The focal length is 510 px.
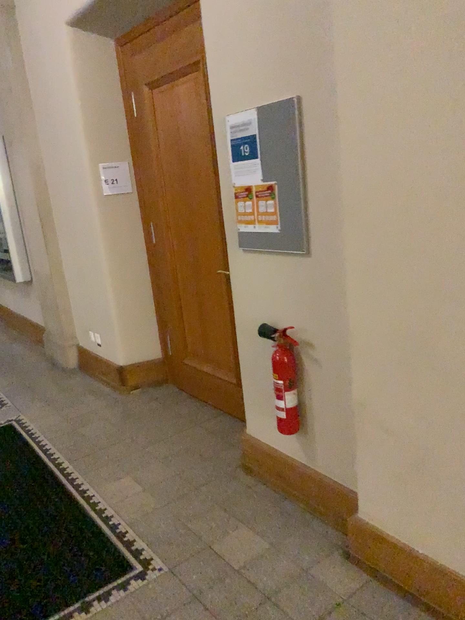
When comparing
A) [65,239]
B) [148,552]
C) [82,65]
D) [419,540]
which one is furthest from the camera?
[65,239]

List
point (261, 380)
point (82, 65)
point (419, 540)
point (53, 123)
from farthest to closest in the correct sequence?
point (53, 123), point (82, 65), point (261, 380), point (419, 540)

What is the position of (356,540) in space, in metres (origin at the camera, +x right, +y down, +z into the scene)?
(0.49, 0.94, 2.03)

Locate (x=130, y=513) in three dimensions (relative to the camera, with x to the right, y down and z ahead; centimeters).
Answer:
(-49, 102, 250)

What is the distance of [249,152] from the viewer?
2.21 m

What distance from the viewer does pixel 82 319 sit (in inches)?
178

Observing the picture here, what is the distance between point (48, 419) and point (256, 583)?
2.20 meters

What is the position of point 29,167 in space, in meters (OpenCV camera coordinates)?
(-1.84, -1.24, 4.66)

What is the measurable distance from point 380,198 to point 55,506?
7.14 ft

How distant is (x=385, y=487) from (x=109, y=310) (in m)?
2.64

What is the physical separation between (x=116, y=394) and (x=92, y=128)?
6.48 feet

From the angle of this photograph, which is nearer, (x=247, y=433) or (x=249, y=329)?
(x=249, y=329)

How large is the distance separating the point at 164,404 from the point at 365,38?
9.26ft

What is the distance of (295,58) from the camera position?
1896 mm

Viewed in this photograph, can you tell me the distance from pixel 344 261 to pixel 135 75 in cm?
241

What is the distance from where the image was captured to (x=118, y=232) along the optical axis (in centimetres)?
382

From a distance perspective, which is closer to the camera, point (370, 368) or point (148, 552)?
point (370, 368)

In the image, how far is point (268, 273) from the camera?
2.32 metres

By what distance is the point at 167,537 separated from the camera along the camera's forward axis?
230 centimetres

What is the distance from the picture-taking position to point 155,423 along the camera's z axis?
3443 millimetres

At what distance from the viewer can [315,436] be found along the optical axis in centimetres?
233

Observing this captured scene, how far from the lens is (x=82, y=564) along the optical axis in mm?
2195
